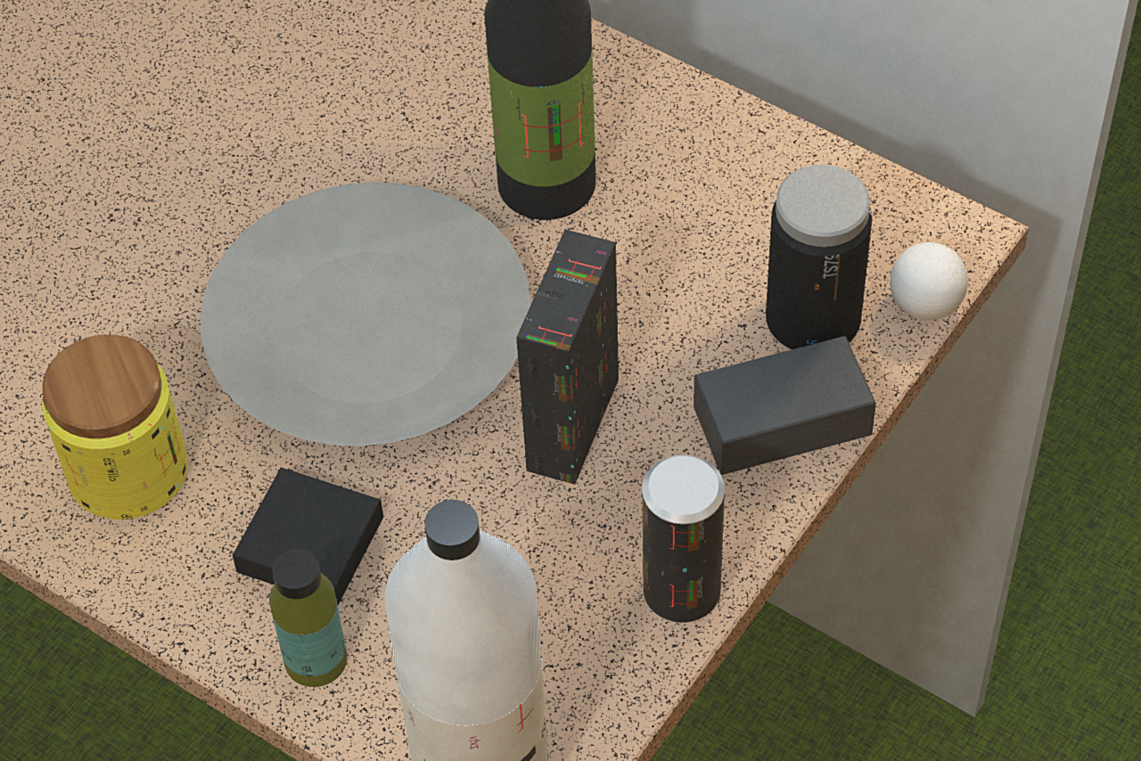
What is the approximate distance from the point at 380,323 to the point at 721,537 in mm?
350

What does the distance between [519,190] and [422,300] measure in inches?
4.46

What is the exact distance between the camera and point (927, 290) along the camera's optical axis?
182.0 cm

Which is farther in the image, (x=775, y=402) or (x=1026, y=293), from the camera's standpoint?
(x=1026, y=293)

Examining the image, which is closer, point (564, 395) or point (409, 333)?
point (564, 395)

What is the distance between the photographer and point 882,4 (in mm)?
1969

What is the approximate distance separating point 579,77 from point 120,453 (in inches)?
16.66

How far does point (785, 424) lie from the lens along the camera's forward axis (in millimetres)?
1761

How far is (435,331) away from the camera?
1864mm

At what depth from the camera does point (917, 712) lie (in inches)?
106.09

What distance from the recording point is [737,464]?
1.782 m

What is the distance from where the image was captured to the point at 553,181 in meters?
1.891

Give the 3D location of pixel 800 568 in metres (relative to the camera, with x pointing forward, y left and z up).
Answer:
(2.685, -0.243, -0.200)

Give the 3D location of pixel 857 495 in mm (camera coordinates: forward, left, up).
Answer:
(2510, -284, -114)

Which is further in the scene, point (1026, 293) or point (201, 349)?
point (1026, 293)

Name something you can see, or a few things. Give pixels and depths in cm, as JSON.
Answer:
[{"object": "block", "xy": [783, 405], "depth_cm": 177.0}, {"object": "can", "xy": [682, 537], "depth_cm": 162.6}]

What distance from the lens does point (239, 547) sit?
5.693 feet

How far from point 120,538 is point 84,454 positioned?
87mm
